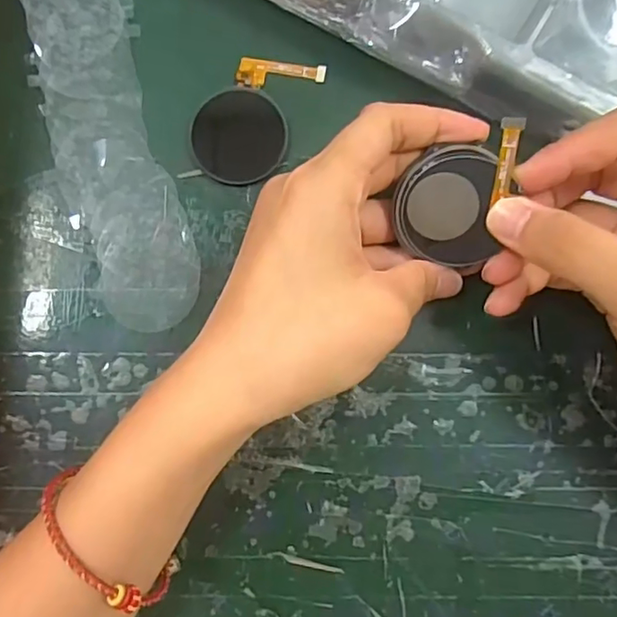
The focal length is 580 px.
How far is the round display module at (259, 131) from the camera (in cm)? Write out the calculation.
Opposite edges: (178, 176), (326, 68)
Physical size ≈ 7.8 cm
Size in pixels = sqrt((326 - 178)^2 + (176 - 68)^2) = 183 px
Depth = focal length * physical size / size in pixels = 580 * 7.8 / 183 = 24.7 cm
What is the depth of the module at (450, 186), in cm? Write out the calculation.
Opposite edges: (524, 118), (408, 254)
Physical size ≈ 6.5 cm
Size in pixels = sqrt((524 - 408)^2 + (254 - 118)^2) = 179 px
Depth = focal length * physical size / size in pixels = 580 * 6.5 / 179 = 21.1 cm
